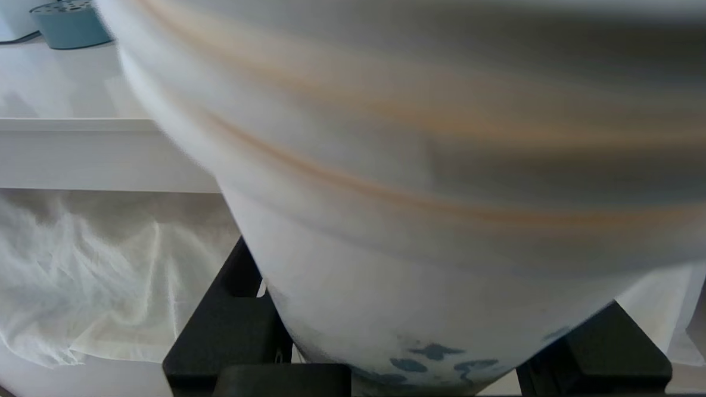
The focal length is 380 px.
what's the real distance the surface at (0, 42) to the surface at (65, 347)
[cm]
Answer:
approximately 56.6 centimetres
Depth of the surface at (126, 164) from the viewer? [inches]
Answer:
approximately 17.8 inches
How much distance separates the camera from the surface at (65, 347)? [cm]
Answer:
approximately 77.8 centimetres
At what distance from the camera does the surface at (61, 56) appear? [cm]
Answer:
approximately 58.3 centimetres
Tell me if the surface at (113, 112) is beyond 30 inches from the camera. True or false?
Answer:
false
